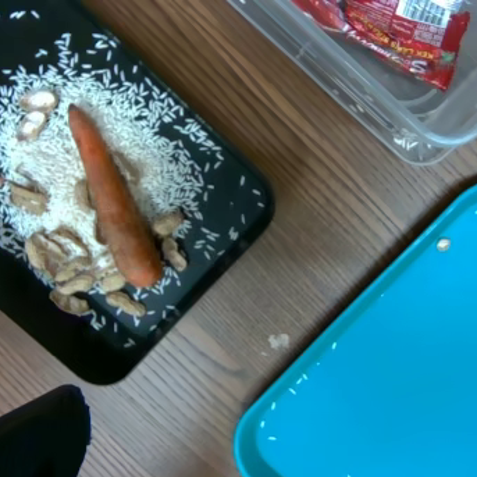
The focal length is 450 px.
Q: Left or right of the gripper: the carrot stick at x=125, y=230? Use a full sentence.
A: With the gripper as reference, the carrot stick at x=125, y=230 sits to the left.
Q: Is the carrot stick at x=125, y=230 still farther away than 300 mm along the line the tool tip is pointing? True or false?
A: false
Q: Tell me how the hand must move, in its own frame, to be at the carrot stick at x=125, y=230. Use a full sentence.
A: The gripper should go 119 mm to the left, 47 mm down and 205 mm forward.
